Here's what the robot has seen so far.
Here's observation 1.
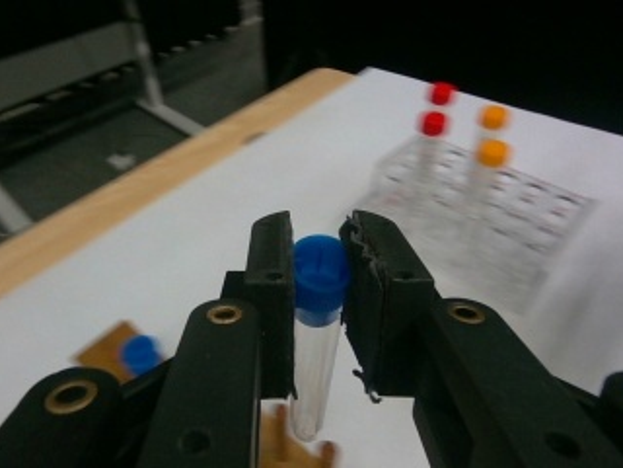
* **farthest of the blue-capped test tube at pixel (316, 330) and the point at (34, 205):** point at (34, 205)
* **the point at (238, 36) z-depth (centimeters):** 251
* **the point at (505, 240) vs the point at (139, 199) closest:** point at (505, 240)
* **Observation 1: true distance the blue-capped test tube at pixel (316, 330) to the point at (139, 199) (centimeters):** 44
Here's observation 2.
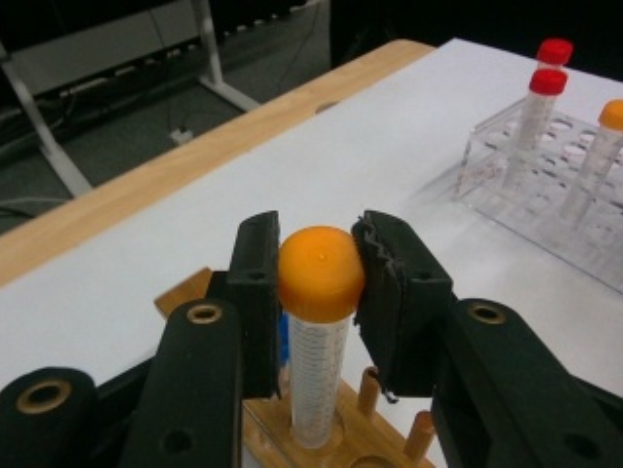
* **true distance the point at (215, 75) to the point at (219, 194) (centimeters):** 155
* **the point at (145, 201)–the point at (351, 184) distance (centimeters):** 22
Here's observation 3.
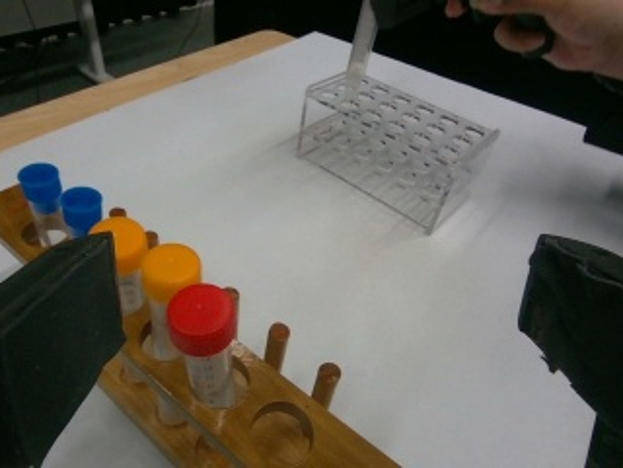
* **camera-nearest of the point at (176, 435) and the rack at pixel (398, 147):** point at (176, 435)
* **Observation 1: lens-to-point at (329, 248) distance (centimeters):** 10
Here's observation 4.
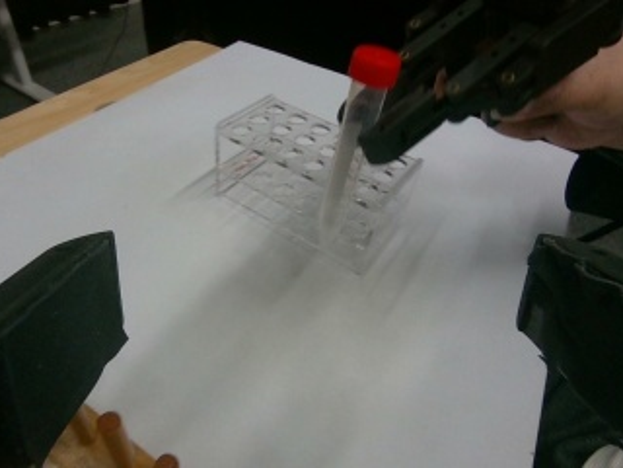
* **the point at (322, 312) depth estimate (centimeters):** 31
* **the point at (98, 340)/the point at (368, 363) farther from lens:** point at (368, 363)
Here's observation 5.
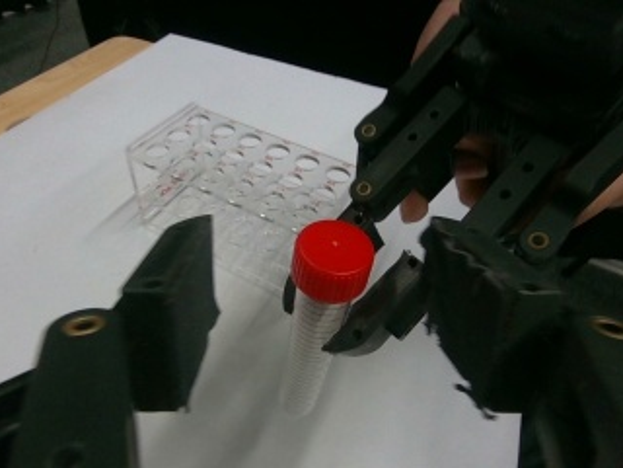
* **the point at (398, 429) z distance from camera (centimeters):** 25
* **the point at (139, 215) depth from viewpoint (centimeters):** 34
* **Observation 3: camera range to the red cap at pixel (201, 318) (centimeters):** 13
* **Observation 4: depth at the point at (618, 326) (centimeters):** 7
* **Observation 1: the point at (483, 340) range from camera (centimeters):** 7
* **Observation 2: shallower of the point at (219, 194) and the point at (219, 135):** point at (219, 194)
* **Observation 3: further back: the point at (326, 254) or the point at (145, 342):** point at (326, 254)
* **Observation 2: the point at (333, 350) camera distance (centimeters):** 10
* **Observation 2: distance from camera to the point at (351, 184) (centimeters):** 42
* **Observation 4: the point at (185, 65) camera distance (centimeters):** 62
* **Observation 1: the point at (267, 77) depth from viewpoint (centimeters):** 165
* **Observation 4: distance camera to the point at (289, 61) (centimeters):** 63
